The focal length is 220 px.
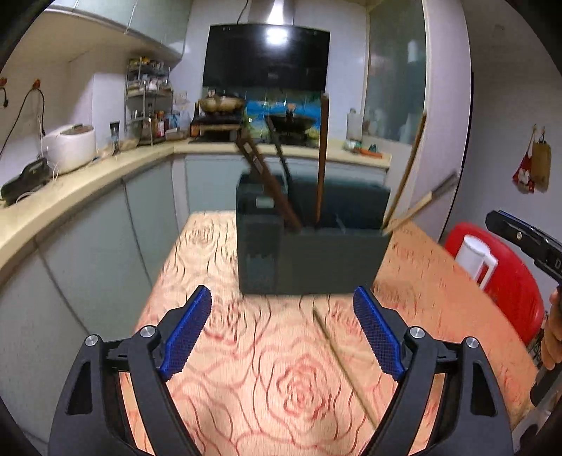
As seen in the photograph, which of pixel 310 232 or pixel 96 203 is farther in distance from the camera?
pixel 96 203

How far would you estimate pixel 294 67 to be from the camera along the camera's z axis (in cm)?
115.0

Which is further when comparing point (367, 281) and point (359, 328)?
point (367, 281)

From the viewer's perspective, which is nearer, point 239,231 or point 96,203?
point 239,231

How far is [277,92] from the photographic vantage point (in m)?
1.331

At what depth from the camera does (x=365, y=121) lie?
1.375m

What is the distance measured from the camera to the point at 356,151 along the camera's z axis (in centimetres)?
117.3

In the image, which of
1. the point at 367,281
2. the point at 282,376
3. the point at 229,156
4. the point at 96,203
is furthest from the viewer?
the point at 229,156

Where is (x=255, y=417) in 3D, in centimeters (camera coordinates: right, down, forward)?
(-2.5, 18.1, 15.3)

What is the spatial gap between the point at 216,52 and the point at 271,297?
5.169ft

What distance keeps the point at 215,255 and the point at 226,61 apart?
4.652 feet

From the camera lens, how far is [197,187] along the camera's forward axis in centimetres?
110.2

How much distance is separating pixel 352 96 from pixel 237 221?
5.291 feet

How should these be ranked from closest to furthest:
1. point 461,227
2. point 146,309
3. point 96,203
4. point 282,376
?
point 282,376 < point 146,309 < point 96,203 < point 461,227

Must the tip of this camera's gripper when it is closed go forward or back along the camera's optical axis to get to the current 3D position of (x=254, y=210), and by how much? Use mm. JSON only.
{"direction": "forward", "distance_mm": 115}

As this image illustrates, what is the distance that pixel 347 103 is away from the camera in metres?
1.372

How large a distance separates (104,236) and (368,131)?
64.09 inches

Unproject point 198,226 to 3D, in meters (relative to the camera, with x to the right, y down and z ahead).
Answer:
(-0.190, -0.015, 0.477)

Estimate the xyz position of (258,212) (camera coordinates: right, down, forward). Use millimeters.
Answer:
(-25, -23, 247)

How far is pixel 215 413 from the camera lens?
15.1 cm

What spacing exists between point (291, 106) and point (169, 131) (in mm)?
797

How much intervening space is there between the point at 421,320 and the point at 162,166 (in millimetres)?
1134

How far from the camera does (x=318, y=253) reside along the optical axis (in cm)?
27.3

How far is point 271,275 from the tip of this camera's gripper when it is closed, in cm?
16.0

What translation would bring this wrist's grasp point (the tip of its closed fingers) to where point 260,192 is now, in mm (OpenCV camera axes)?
(-21, -78, 100)

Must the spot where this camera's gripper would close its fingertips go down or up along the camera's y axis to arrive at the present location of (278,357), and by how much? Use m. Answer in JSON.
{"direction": "down", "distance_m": 0.110}

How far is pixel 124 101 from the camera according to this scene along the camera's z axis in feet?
2.858
